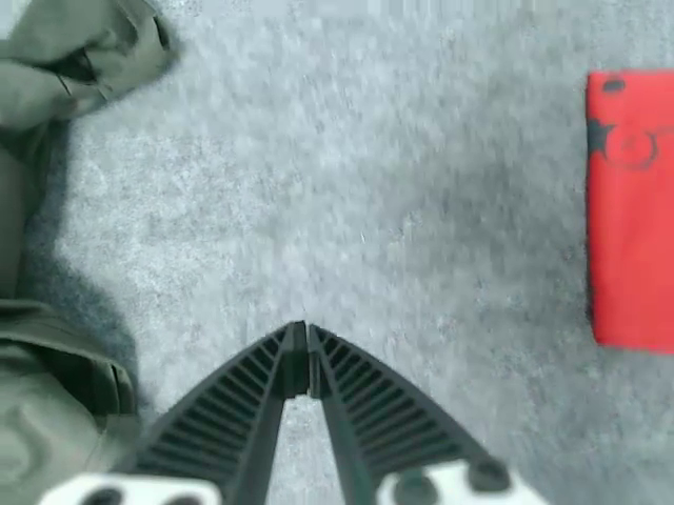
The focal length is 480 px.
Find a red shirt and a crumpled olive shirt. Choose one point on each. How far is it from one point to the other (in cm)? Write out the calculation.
Red shirt: at (632, 210), depth ≈ 21.2 cm
Crumpled olive shirt: at (63, 54), depth ≈ 22.5 cm
Difference across the image ≈ 26.8 cm
Depth difference = 22.5 - 21.2 = 1.3 cm
Distance = sqrt(difference across the image^2 + depth difference^2) = sqrt(26.8^2 + 1.3^2) = 26.8 cm
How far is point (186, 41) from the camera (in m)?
0.233
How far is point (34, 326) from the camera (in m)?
0.200
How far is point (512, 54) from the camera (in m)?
0.229
